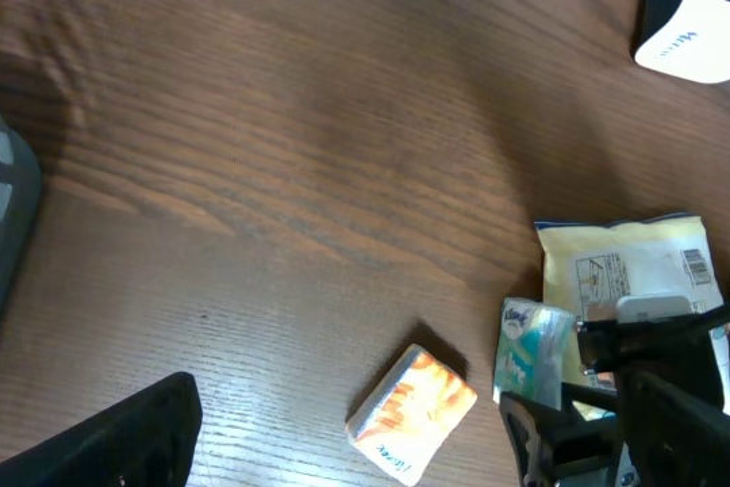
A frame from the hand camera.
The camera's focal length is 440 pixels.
> Dragging the green packet at 534,323 to the left in the image: away from the centre or toward the centre?
Toward the centre
> If the robot exchanged the positions of the green packet at 534,323 and the white scanner, would the green packet at 534,323 appear on the right or left of the white scanner?
Right
> Left or right: which direction should I push the white scanner to widen its gap from the photo's centre line?
Right
